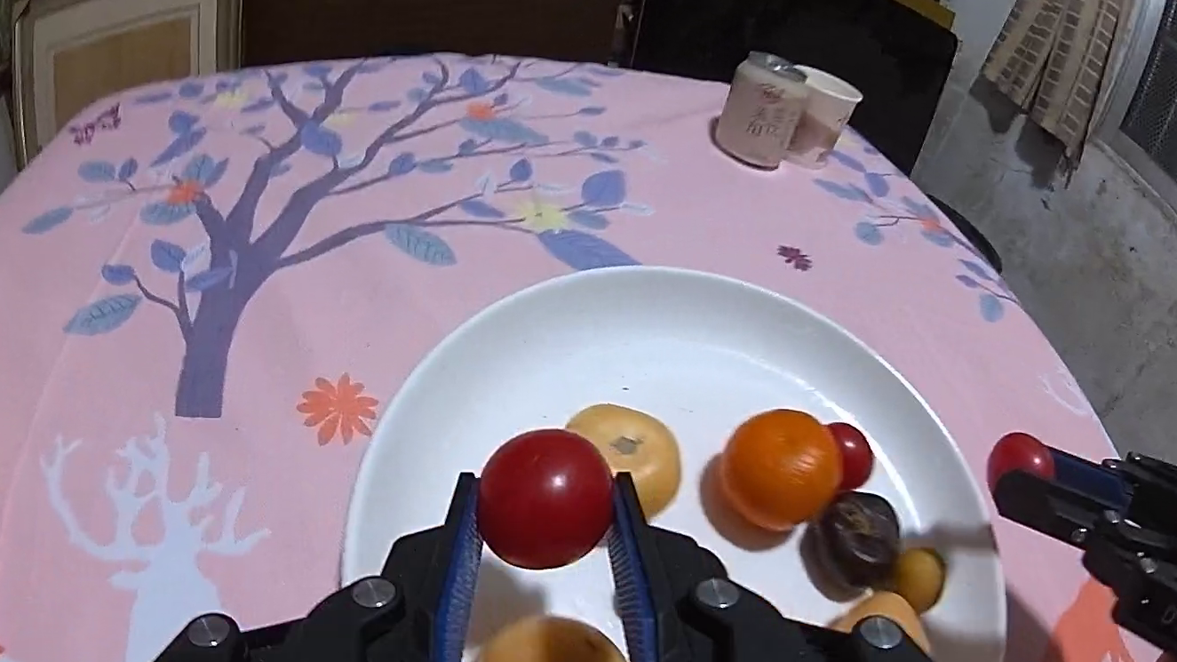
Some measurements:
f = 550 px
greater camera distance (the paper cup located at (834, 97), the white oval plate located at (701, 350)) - the paper cup
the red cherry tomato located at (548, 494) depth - 0.103 m
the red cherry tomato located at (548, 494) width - 0.027 m
